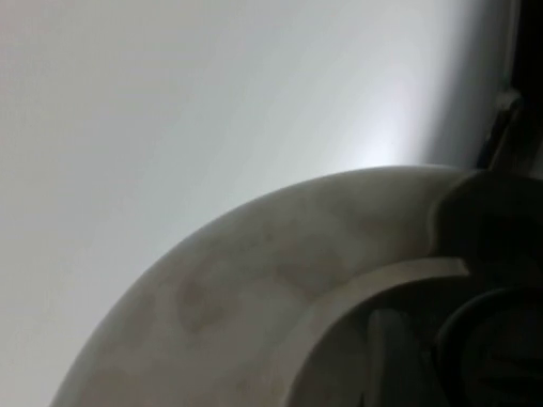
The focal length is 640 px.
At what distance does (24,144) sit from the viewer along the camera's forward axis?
37.0 cm

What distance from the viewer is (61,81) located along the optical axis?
37.0cm

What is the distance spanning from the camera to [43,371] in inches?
18.74

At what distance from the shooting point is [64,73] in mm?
369

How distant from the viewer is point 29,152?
0.38m

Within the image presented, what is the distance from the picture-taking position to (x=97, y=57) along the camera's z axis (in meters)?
0.38
